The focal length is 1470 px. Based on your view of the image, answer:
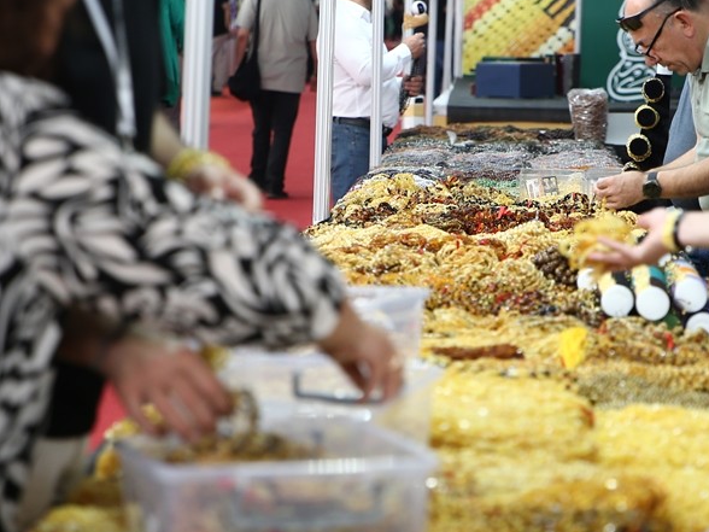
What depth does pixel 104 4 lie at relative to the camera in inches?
63.4

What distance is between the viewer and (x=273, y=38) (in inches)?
377

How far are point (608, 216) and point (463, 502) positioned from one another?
6.93 feet

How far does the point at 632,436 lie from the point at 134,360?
0.93m

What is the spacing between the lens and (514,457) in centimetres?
199

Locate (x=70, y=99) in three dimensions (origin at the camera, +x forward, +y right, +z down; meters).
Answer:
(1.53, -0.29, -0.17)

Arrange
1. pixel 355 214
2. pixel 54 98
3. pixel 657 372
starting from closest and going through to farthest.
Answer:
1. pixel 54 98
2. pixel 657 372
3. pixel 355 214

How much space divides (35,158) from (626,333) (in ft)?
5.87

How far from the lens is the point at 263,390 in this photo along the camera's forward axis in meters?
1.81

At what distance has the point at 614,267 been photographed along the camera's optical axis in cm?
231

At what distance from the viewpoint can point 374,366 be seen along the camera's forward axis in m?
1.50

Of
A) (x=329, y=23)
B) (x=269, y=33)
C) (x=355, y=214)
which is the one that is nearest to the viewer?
(x=355, y=214)

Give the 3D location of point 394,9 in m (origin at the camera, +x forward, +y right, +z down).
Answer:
(15.84, 0.44, -2.78)

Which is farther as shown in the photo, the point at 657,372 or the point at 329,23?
the point at 329,23

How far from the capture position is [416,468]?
54.6 inches

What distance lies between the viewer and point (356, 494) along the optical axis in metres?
1.38

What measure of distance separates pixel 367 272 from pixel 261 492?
2.06 meters

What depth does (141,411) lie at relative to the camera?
4.77 feet

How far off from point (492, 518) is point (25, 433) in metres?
0.57

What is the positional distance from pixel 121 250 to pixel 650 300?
6.32 ft

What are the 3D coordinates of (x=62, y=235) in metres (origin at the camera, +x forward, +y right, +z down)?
(1.28, -0.25, -0.03)

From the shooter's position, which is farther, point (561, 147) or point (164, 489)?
point (561, 147)

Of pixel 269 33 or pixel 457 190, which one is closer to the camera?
pixel 457 190
